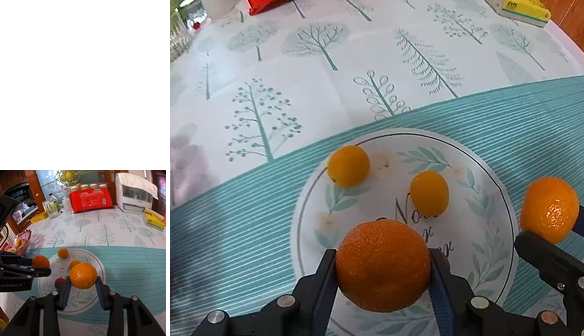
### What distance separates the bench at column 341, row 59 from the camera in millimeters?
approximately 273 mm

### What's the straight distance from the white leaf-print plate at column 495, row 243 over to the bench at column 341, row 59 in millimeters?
approximately 262 mm

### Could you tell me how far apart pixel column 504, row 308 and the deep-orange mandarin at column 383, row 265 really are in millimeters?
approximately 157 mm

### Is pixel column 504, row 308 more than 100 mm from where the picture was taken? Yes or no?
yes

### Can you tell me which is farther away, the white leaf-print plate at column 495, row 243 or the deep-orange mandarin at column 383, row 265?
the white leaf-print plate

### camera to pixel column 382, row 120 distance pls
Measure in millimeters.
approximately 236 mm

